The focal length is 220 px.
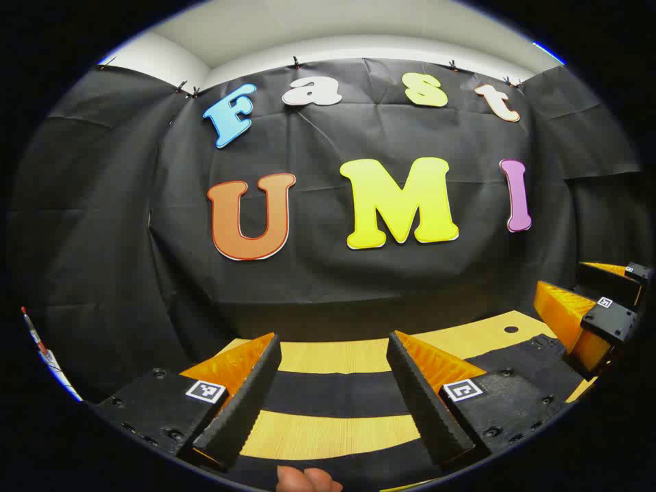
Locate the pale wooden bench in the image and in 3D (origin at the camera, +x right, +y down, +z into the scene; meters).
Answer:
(326, 357), at (-0.008, 0.354, 0.543)

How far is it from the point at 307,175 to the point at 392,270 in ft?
1.377

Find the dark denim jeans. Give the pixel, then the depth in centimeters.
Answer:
(333,393), 35.4 centimeters

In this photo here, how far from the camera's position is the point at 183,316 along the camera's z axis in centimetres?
66.4

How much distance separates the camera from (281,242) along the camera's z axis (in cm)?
64.2

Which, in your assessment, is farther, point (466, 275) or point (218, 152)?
point (218, 152)

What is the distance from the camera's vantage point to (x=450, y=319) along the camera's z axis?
611mm

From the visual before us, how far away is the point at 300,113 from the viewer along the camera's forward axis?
2.214 feet

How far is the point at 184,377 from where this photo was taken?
64mm

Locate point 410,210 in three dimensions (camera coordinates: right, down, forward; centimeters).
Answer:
(24.3, -12.2, 60.7)

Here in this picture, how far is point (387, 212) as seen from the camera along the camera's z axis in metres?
0.610

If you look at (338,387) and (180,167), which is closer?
(338,387)

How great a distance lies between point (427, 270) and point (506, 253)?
337 millimetres

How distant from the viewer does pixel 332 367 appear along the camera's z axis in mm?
478

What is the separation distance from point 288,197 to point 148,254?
0.567m

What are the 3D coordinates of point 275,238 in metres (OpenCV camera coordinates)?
(-0.160, -0.025, 0.645)

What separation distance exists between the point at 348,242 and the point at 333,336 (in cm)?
33.9

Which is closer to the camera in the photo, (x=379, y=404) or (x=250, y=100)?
(x=379, y=404)

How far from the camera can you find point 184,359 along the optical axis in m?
0.596
